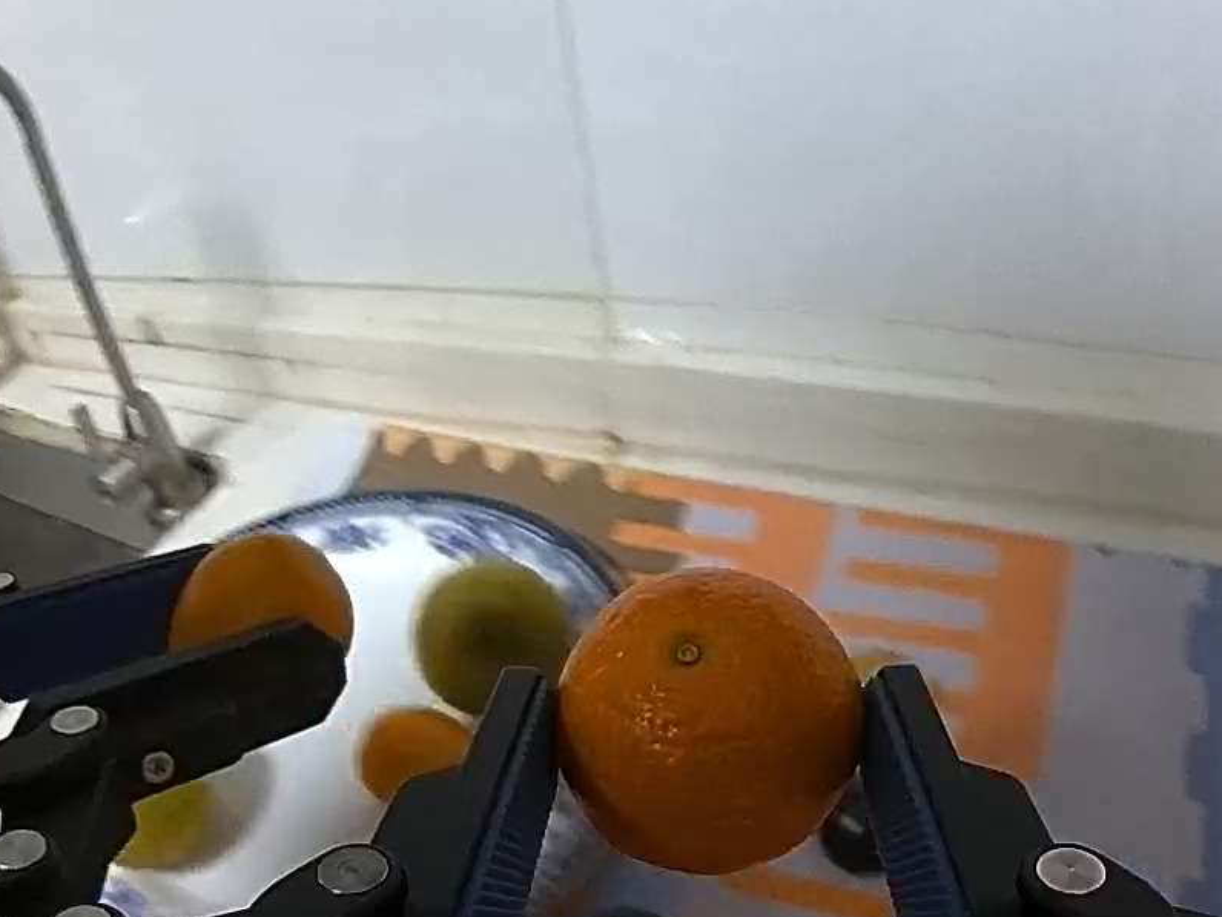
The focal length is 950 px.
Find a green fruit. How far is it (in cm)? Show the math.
Location: (493, 616)
Edge pixels: (417, 666), (561, 599)
Span in pixels = sqrt((561 - 417)^2 + (666 - 599)^2) = 159 px
Actual span ≈ 4.8 cm
Depth = focal length * actual span / span in pixels = 950 * 4.8 / 159 = 28.7 cm
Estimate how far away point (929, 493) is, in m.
0.357
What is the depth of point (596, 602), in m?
0.309
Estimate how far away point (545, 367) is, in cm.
39.8
